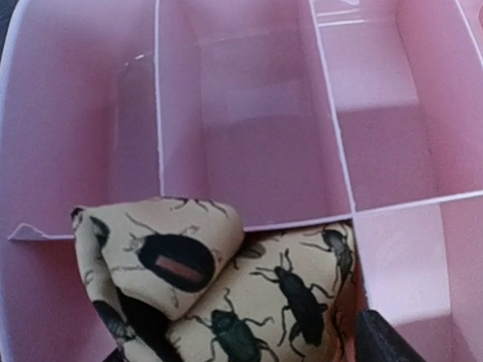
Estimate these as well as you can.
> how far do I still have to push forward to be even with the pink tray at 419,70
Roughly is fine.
4 inches
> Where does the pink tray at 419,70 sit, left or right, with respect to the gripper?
Right
